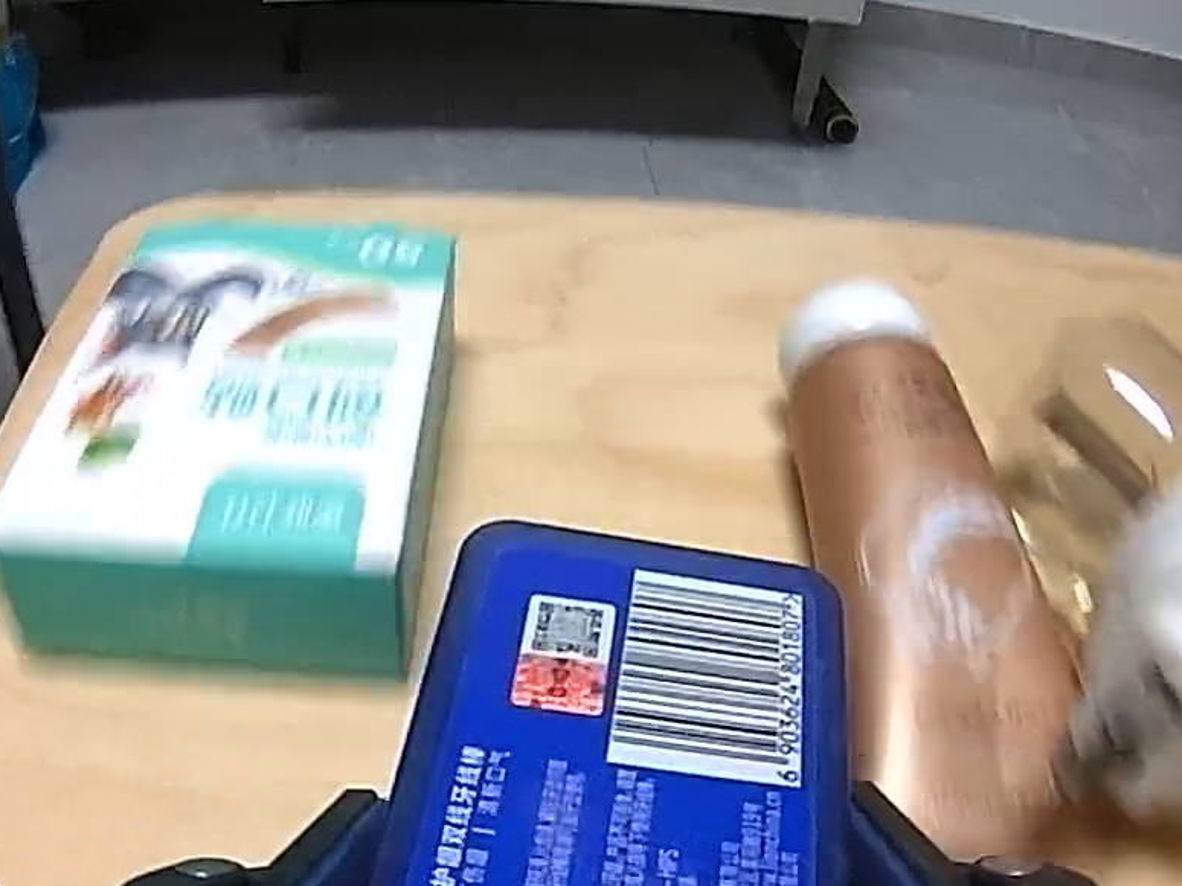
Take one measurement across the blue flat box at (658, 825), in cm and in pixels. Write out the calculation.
Real span ≈ 5.3 cm
Endpoints: (385, 813), (845, 834)
Apparent span = √((845 - 385)² + (834 - 813)²) = 460 px
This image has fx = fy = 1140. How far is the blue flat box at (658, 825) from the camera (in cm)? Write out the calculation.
Distance from the camera = focal length · real span / apparent span = 1140 · 5.3 / 460 = 13.1 cm
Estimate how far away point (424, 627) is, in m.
0.198
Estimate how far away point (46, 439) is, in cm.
17.5
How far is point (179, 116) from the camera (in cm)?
117.2
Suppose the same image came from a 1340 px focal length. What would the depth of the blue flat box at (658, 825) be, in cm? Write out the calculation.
Distance from the camera = focal length · real span / apparent span = 1340 · 5.3 / 460 = 15.4 cm
